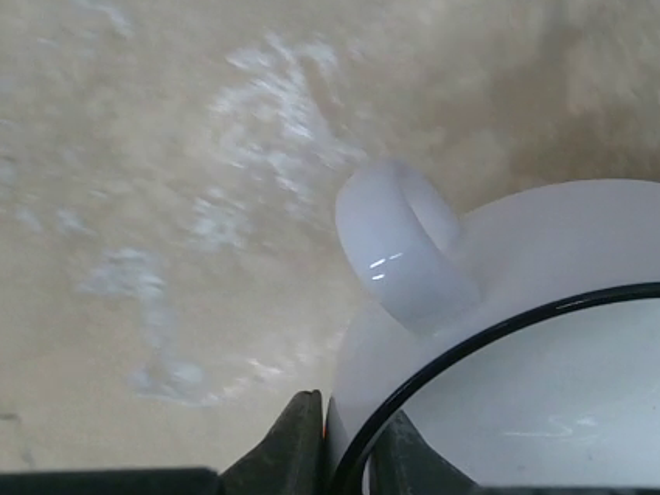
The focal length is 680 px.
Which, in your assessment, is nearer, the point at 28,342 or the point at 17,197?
the point at 17,197

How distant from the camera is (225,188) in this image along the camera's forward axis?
190 mm

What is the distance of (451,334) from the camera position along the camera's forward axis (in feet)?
0.34

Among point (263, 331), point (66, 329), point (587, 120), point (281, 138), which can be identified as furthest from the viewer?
point (66, 329)

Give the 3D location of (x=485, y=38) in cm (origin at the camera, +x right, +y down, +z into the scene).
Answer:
(3.6, -4.9, 15.4)

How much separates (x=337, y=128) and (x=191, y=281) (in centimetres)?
6.8

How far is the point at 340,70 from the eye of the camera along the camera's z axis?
16.7cm

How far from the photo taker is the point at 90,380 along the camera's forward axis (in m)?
0.23

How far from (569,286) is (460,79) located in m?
0.07

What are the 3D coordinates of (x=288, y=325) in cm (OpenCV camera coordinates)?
(-1.2, 2.3, 20.2)

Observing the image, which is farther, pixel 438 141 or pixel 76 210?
pixel 76 210

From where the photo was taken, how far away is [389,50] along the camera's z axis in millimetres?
162

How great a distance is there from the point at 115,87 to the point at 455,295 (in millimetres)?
125

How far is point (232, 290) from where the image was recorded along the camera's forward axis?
20.3cm

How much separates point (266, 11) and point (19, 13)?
0.236 feet

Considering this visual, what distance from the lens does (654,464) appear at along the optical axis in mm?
158

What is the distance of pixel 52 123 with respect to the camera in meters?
0.20

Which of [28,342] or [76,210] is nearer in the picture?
[76,210]

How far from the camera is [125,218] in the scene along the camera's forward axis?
204 millimetres

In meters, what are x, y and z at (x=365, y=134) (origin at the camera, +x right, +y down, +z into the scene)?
(0.009, -0.029, 0.172)

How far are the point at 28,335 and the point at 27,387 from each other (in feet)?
0.07

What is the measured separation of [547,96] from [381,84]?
4.0 cm

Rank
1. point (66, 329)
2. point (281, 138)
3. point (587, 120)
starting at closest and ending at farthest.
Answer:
point (587, 120), point (281, 138), point (66, 329)
